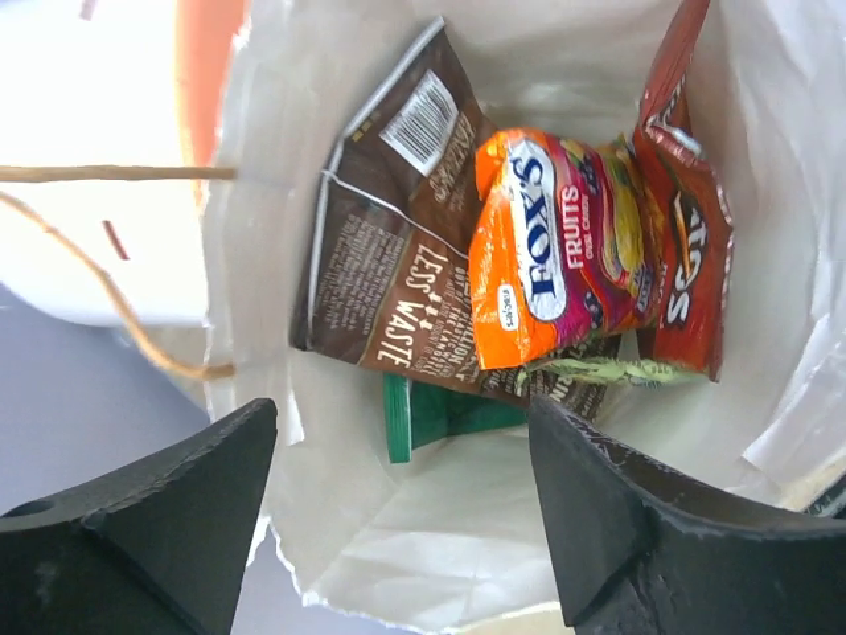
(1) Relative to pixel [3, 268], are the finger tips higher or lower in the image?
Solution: lower
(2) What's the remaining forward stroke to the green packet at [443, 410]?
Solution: 10.9 cm
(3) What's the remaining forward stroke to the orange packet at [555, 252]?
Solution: 13.4 cm
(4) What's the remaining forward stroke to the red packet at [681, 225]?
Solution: 15.2 cm
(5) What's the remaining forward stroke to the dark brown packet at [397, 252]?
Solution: 12.0 cm
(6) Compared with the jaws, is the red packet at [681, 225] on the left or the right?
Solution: right
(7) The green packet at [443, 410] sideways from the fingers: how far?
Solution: 1.8 cm to the right
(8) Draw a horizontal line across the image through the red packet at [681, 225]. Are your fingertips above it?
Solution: no
